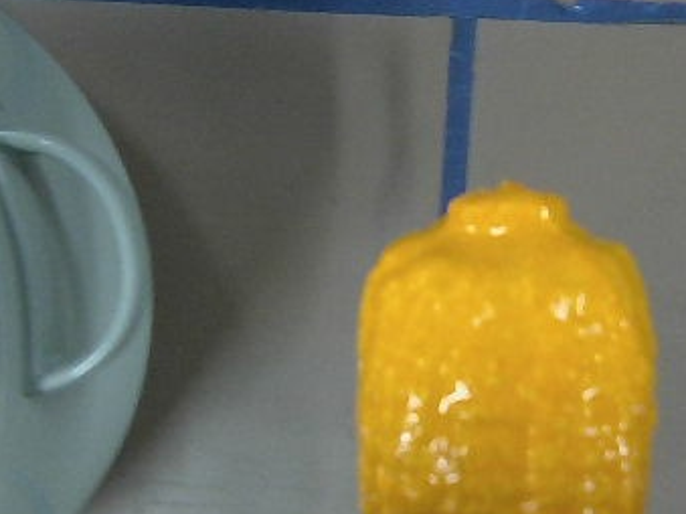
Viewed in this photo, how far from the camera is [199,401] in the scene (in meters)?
0.383

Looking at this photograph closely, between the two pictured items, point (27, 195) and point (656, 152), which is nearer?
point (27, 195)

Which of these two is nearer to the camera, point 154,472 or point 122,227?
point 122,227

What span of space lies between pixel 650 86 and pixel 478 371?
24.7 centimetres

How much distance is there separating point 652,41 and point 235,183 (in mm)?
169

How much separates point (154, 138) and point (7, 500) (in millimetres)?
153

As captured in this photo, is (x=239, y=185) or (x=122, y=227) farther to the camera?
(x=239, y=185)

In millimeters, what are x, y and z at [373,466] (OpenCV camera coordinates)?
(5, 31, 138)

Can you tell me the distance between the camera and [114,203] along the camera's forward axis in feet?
0.836

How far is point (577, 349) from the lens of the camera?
13.1cm

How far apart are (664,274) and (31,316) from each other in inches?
8.85

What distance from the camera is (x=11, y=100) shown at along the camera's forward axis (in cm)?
28.6

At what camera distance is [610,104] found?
346 mm

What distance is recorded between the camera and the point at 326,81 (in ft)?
1.190

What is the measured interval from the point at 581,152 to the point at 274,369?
0.148 metres

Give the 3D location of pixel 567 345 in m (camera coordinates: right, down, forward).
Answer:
(0.032, 0.013, 0.131)

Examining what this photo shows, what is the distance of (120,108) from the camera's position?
37.6 centimetres

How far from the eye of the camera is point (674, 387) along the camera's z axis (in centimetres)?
35.2

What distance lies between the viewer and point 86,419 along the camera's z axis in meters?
0.310

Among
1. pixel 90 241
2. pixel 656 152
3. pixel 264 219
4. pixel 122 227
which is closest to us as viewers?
pixel 122 227

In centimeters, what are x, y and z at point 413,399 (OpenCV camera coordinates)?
(1.0, 2.0, 13.4)

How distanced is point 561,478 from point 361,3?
0.861 feet

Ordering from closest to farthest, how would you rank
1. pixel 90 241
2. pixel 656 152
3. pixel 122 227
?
pixel 122 227 < pixel 90 241 < pixel 656 152
